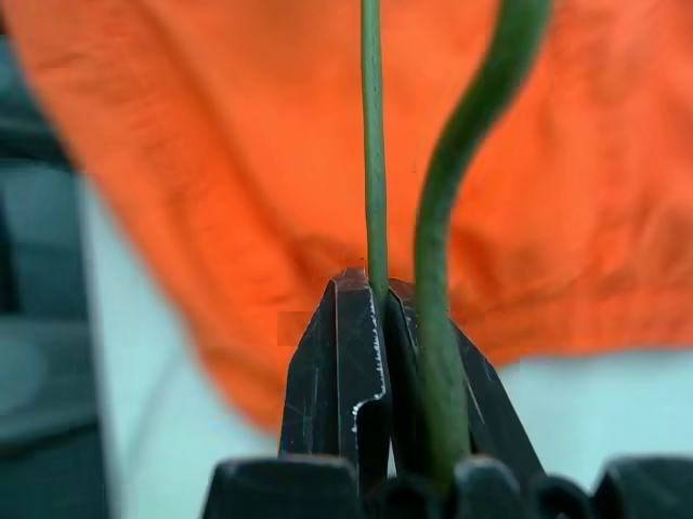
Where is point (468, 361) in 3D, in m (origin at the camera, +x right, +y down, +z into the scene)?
(0.019, 0.016, 0.064)

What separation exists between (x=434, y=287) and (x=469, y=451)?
0.080ft

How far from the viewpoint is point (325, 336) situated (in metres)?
0.070

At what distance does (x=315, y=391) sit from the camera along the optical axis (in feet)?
0.202

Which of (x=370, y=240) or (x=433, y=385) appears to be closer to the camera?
(x=433, y=385)

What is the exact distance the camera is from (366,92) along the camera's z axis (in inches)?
3.46

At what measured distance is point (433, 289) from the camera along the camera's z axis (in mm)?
68

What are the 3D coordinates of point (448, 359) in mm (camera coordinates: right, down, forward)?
(16, 15, 63)

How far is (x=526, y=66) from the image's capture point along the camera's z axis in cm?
6.5

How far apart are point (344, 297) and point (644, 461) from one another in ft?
0.155

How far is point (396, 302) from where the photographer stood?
0.246 feet

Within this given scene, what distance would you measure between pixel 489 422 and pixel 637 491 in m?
0.018

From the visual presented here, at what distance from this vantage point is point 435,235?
67 millimetres

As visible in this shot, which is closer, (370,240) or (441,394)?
(441,394)

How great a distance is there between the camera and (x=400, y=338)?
6.9 centimetres

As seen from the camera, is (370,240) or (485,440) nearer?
(485,440)

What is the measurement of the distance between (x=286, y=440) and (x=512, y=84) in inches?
2.43
